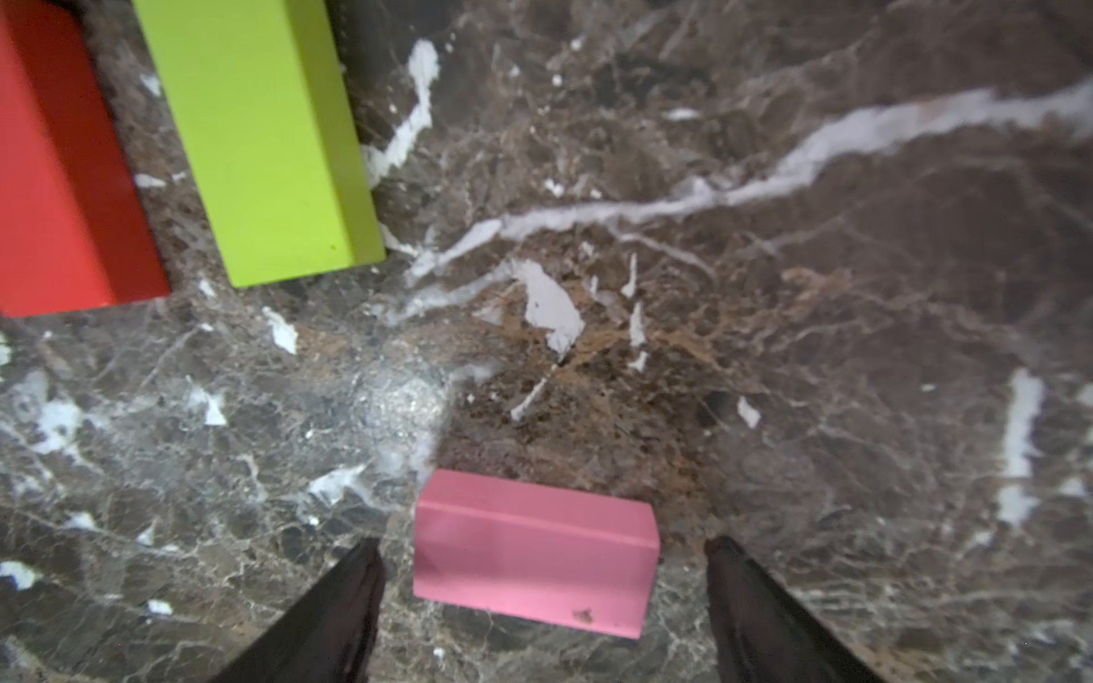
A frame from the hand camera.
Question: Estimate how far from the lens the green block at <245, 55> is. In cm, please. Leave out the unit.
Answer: 7.1

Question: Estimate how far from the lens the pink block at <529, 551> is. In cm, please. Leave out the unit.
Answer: 9.1

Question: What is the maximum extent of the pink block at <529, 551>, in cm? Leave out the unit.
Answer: 5.8

